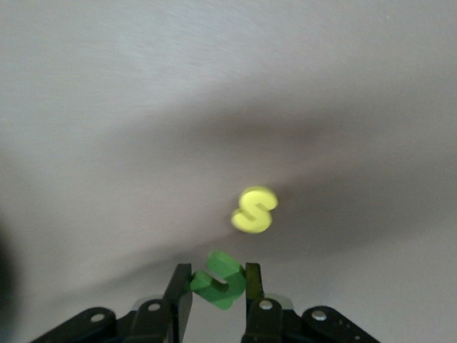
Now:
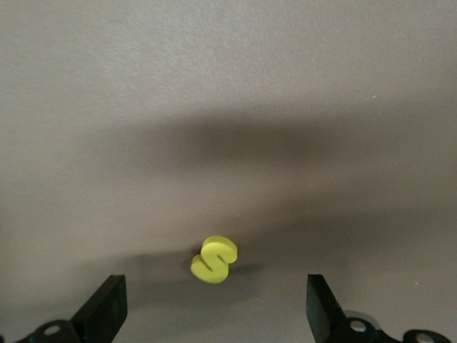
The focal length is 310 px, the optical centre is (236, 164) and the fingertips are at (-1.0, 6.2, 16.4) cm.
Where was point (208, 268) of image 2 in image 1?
[250, 218]
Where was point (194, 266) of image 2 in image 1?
[235, 219]
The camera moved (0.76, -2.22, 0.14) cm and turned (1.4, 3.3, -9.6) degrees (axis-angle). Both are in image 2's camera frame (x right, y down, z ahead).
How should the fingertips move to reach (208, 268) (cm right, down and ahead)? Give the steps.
Same point in image 1: (250, 218)
Lens distortion: small
Corrected for the turn = (250, 218) rotated by (-1.4, -3.3, 9.6) degrees = (222, 226)
Disparity in y = 226 − 268 = -42 px
Pixels from centre = 226 − 164 = 62 px
Depth = (focal length × move down − pixels from centre × move ahead) / disparity = (310 × (-2.22) − 62 × 0.14) / (-42) = (-688.2 − 8.68) / (-42) = -696.88 / (-42) = 16.6 cm
Right of the camera = (x − centre x) × depth / focal length = (208 − 236) × 16.6 / 310 = -1.5 cm
Down from the camera = (y − centre y) × depth / focal length = (268 − 164) × 16.6 / 310 = 5.6 cm
Offset = (right, down, depth) − fingertips = (-1.5, 5.6, 16.6) − (-1.0, 6.2, 16.4) = (-0.5, -0.6, 0.2) cm
Between the fingers? yes
